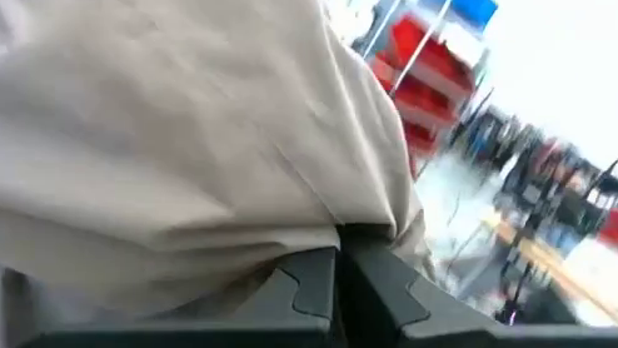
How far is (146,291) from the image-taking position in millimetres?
95

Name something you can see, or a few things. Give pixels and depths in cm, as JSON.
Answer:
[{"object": "khaki garment", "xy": [327, 222], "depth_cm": 9.5}]

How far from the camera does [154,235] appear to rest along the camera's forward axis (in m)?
0.086

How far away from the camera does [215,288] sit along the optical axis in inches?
3.91

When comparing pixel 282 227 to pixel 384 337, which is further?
pixel 282 227

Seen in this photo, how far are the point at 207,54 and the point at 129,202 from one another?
1.50 inches

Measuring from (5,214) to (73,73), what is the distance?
36 millimetres

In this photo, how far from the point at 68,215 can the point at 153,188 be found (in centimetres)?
1.9

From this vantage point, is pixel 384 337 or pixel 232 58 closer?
pixel 384 337

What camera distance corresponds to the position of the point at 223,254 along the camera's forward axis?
0.093m

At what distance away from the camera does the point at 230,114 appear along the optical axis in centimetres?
9.2

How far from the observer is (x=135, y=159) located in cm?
9.2

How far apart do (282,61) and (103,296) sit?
0.070 meters

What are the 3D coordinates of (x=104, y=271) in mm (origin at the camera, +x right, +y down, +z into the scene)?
(-47, 22, 92)

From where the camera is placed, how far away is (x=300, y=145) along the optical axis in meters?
0.094

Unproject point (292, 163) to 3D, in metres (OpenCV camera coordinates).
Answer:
(-0.004, -0.002, 0.093)

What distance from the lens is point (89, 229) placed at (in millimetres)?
87
